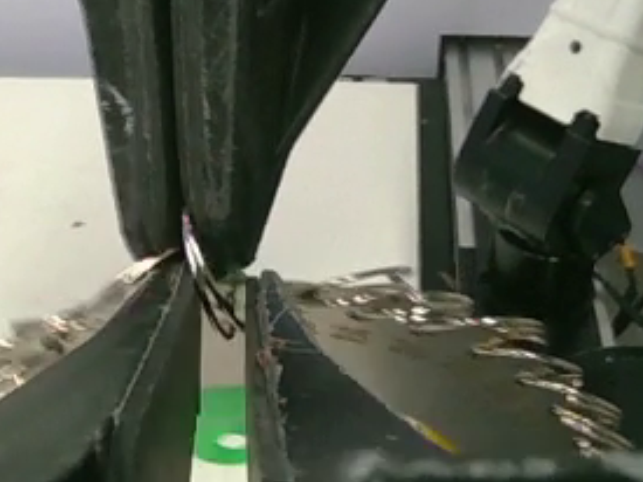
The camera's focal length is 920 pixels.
How far into the scene is the spot at pixel (300, 120), counting from the camera? Roughly is fine. Tell me briefly.
I'd say 17 cm.
Is the spot at pixel (609, 300) more remote from the camera than the spot at pixel (167, 274)?
yes
Quick one: depth of the spot at pixel (445, 164)? Roughly is fine. Tell me briefly.
The camera is 71 cm from the spot at pixel (445, 164).
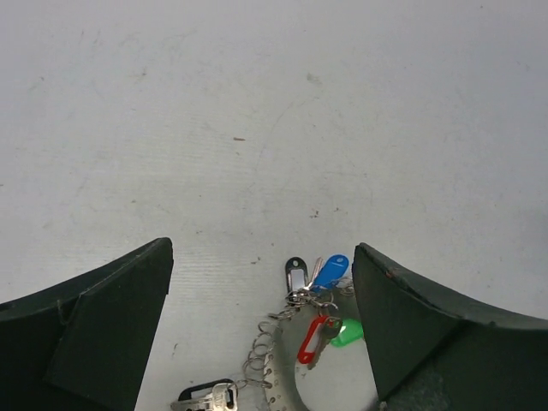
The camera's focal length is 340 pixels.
How far into the scene is the spot at pixel (288, 44), counting from the camera? Roughly is fine. Tell me briefly.
I'd say 42 cm.
Is the spot at pixel (259, 71) more remote from the camera than the spot at pixel (122, 204)?
yes
Quick one: depth of the spot at pixel (428, 99)? Roughly is fine. Tell me briefly.
The camera is 44 cm from the spot at pixel (428, 99).
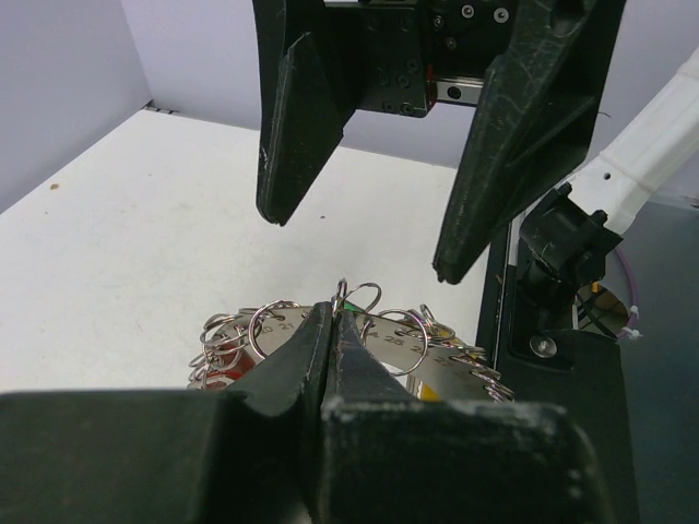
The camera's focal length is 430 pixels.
How far into the scene is the spot at pixel (281, 183), counting from the camera? Roughly is fine. Tell me briefly.
I'd say 18 cm.
Is the spot at pixel (62, 328) more remote from the camera than the spot at pixel (403, 140)?
no
Quick one: depth of the spot at pixel (495, 330)? Roughly is fine. Tell me briefly.
The camera is 51 cm from the spot at pixel (495, 330).
